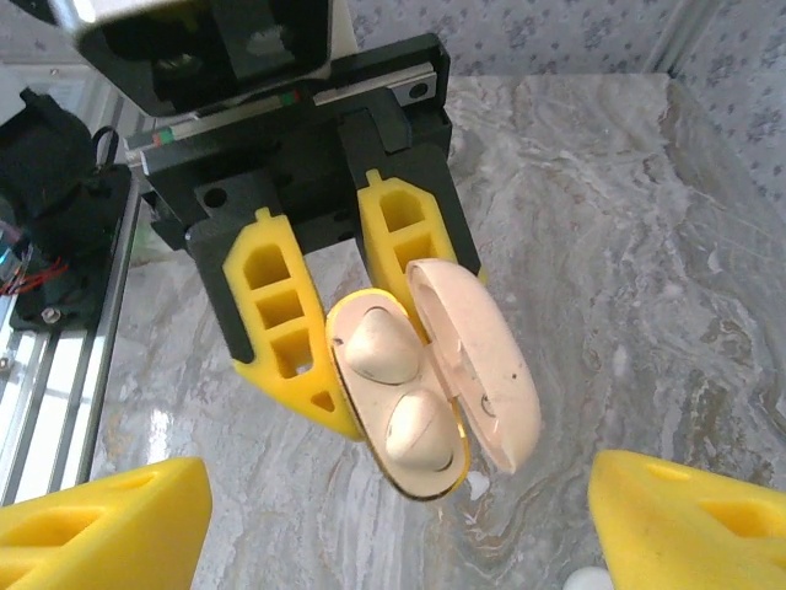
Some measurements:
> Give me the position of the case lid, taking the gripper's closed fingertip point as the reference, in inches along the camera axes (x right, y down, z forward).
0.7, -0.9, 0.3
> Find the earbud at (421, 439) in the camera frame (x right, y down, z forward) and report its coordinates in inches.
0.2, 1.3, 4.2
